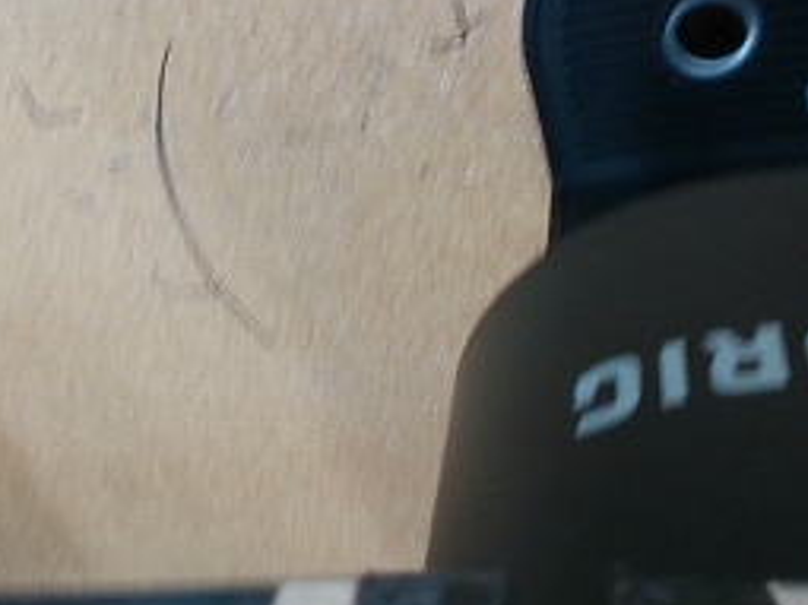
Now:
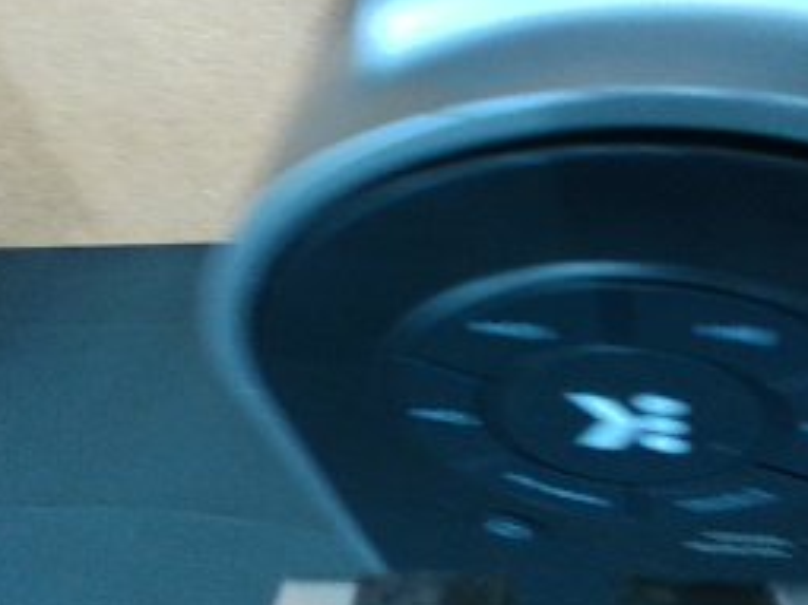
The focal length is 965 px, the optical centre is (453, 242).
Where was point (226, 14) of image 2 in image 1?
[233, 367]
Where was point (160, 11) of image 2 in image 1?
[163, 366]
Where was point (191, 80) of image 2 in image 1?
[194, 430]
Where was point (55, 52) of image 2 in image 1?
[51, 407]
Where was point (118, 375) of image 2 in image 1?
out of view
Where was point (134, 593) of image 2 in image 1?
out of view
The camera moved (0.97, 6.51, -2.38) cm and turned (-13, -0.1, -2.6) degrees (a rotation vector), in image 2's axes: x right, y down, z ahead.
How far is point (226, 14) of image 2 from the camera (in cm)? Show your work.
Match in image 1: (233, 367)
Lens distortion: small
With the camera's turn undone = (233, 367) rotated by (13, 0.1, 2.6) degrees = (235, 137)
Disparity in y = 137 - 14 = 123 px
Pixels from centre = 137 - 242 = -105 px
Depth = (focal length * move down - pixels from centre * move ahead) / disparity = (965 * 6.51 - (-105) * (-2.38)) / 123 = (6282.15 - 249.9) / 123 = 6032.25 / 123 = 49.0 cm
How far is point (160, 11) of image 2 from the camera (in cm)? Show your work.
Match in image 1: (163, 366)
Lens distortion: small
With the camera's turn undone = (163, 366) rotated by (13, 0.1, 2.6) degrees = (165, 133)
Disparity in y = 133 - 11 = 122 px
Pixels from centre = 133 - 242 = -109 px
Depth = (focal length * move down - pixels from centre * move ahead) / disparity = (965 * 6.51 - (-109) * (-2.38)) / 122 = (6282.15 - 259.42) / 122 = 6022.73 / 122 = 49.4 cm
